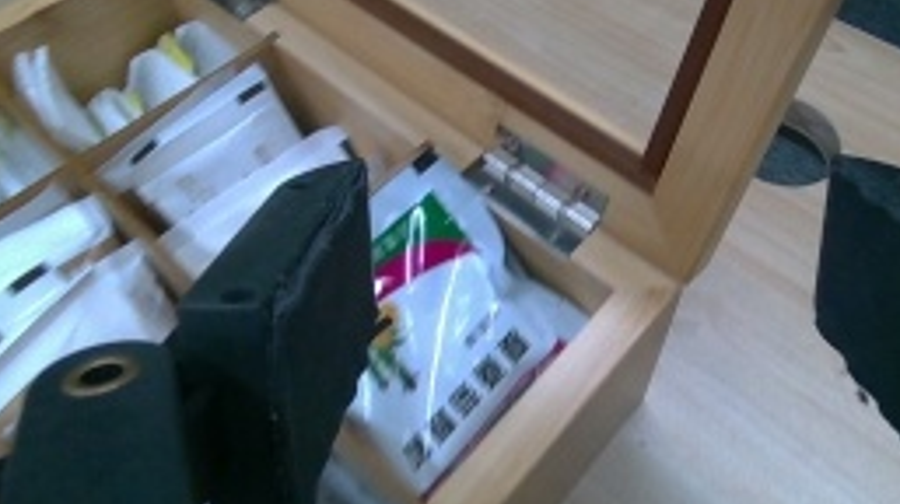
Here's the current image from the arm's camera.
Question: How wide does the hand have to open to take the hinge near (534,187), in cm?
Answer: Somewhere near 1.8 centimeters.

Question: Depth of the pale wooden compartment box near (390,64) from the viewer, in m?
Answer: 0.229 meters, roughly.

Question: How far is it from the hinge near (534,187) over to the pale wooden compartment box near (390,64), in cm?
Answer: Somewhere around 6.0 centimeters.

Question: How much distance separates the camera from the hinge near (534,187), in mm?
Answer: Estimated at 206 millimeters.

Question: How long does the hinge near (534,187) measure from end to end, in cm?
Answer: About 3.8 centimeters.

